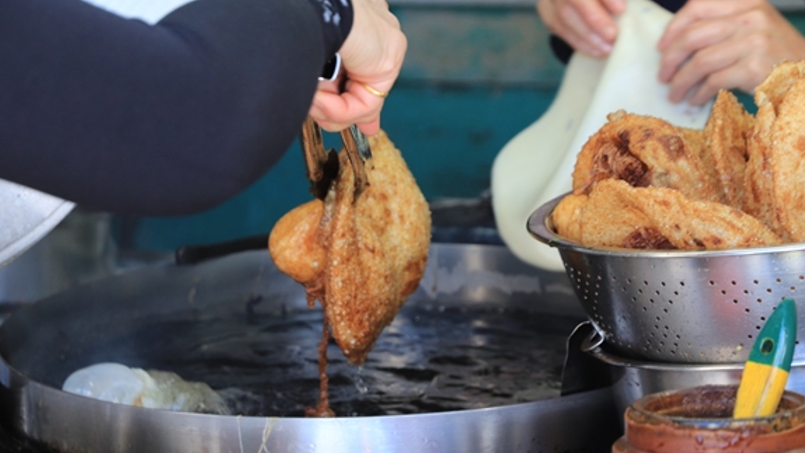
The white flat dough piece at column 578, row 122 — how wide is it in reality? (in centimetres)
About 14.0 centimetres
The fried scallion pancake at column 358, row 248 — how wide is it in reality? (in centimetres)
About 12.3 centimetres
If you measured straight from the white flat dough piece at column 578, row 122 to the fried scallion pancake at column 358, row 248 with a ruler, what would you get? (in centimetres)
About 33.5 centimetres
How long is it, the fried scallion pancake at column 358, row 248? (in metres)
About 0.230 metres
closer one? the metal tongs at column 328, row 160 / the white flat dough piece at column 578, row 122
The metal tongs
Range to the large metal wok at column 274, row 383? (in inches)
About 56.2 inches
